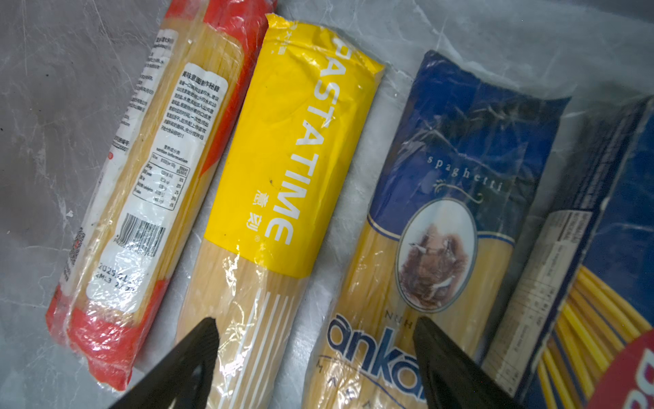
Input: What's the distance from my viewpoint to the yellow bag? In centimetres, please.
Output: approx. 13.9 cm
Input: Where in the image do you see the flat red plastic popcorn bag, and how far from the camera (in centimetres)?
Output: no flat red plastic popcorn bag visible
